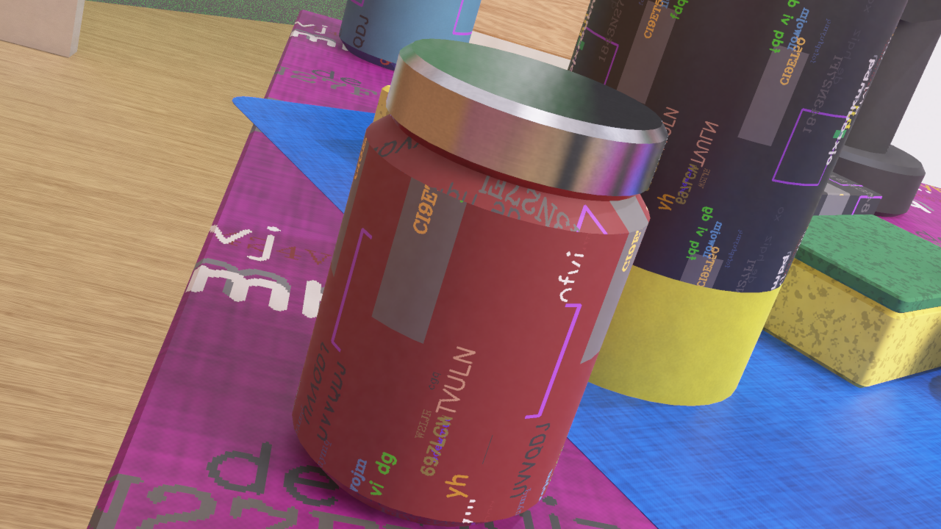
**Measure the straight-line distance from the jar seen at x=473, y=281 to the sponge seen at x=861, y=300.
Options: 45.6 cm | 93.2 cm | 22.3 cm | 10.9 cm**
22.3 cm

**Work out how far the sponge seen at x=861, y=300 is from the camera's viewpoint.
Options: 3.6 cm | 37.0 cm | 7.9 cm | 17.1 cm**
37.0 cm

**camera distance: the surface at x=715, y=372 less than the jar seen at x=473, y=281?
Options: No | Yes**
No

